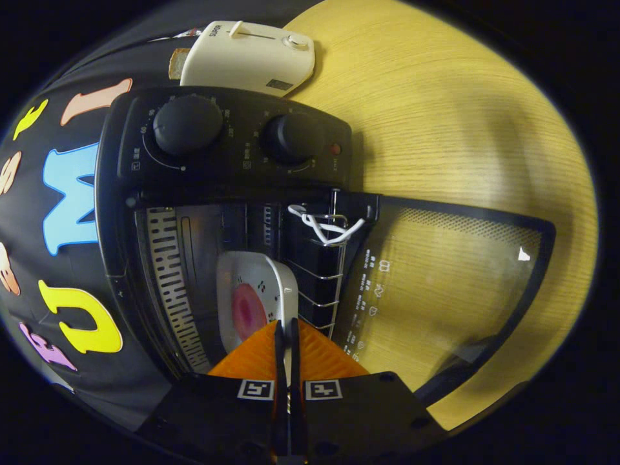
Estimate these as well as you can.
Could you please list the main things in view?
Toaster oven, toaster, dish, colourful letters, gripper, wooden table
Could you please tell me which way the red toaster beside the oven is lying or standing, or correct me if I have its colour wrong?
The toaster beside the oven is actually white or cream, not red.
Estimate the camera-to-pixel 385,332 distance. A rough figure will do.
15 cm.
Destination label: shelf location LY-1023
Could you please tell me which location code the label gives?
LY-1023
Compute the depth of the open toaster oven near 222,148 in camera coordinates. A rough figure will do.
9 cm.
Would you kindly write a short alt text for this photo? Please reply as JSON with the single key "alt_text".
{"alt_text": "Wrist-camera view of a gripper with orange fingers reaching into an open black toaster oven on a wooden table."}
